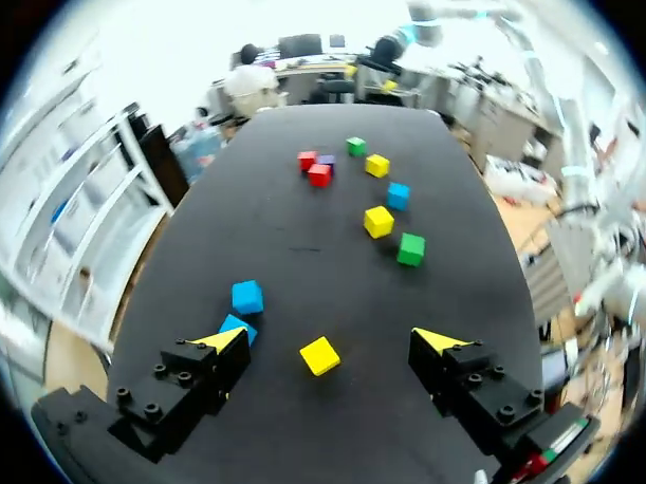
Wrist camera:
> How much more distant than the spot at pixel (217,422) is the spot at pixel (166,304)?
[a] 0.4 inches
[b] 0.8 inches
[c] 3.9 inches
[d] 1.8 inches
[c]
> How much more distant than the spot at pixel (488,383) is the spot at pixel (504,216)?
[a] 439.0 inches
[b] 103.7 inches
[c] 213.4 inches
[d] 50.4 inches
[d]
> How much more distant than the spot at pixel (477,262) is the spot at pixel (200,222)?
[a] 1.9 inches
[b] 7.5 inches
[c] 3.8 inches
[c]
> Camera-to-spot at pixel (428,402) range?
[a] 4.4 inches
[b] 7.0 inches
[b]
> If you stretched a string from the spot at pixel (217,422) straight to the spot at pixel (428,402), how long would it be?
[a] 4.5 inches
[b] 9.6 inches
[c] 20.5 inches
[b]
